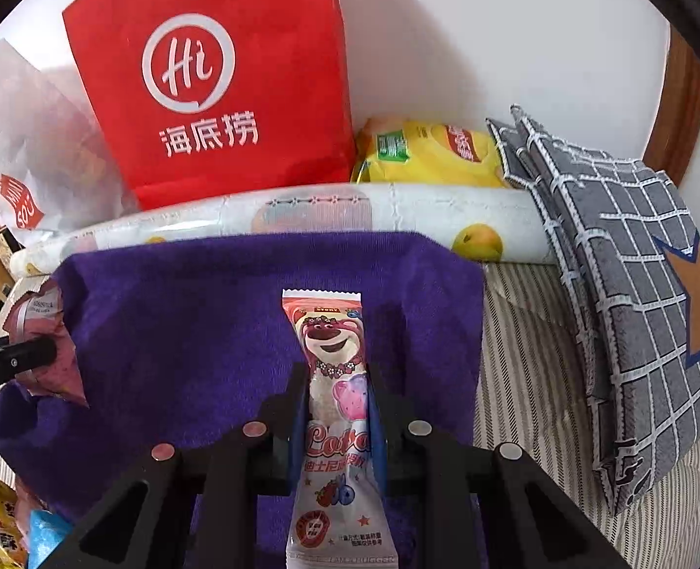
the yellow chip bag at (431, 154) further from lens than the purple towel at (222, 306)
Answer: yes
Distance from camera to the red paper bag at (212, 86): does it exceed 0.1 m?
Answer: yes
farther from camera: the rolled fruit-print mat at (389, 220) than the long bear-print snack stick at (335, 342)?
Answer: yes
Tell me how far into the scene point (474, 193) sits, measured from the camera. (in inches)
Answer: approximately 8.0 in
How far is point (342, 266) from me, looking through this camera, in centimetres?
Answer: approximately 19.5 cm
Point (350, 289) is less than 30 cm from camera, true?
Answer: yes
